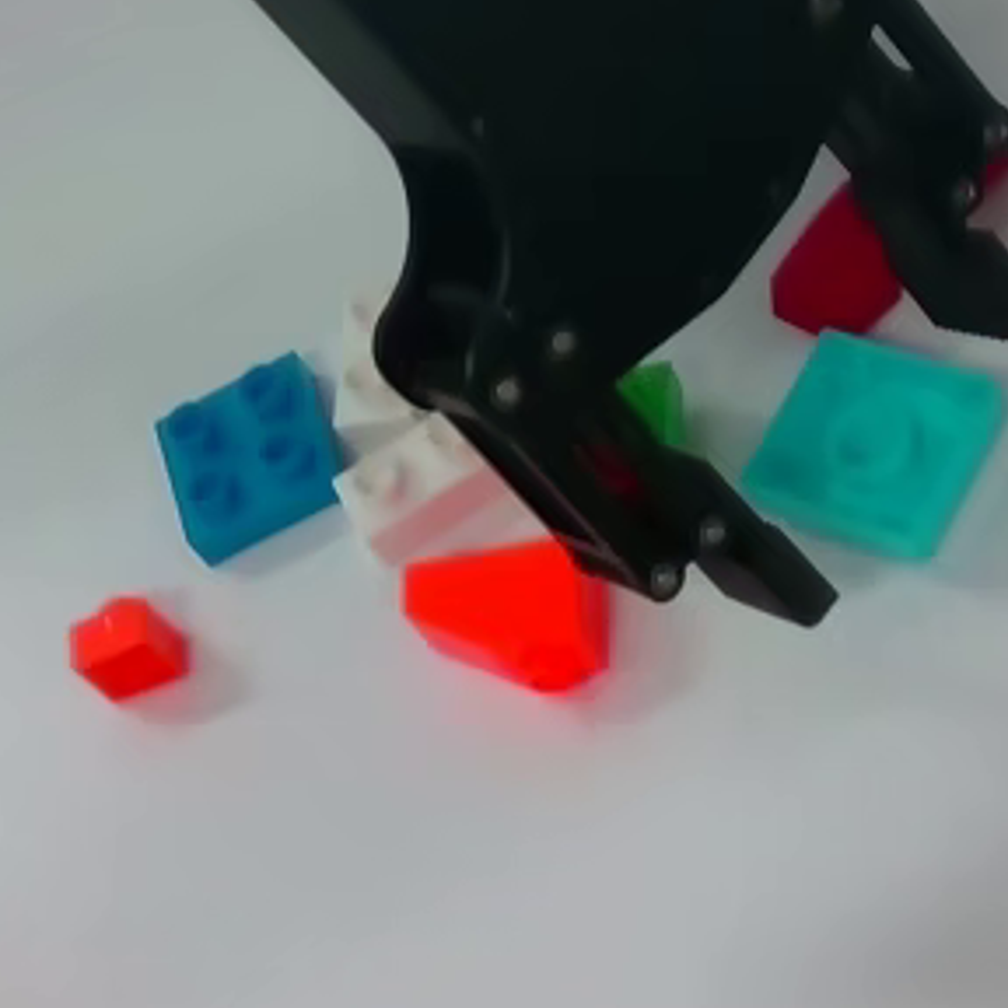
Input: Verify: width of the blue block located at x=250, y=456 > 6 cm?
Output: no
Input: Estimate the distance from the camera to the red block located at x=834, y=281.
Output: I'd estimate 35.8 cm.
Input: Looking at this photo, what's the depth of the blue block located at x=250, y=456?
Output: About 39.2 cm from the camera.
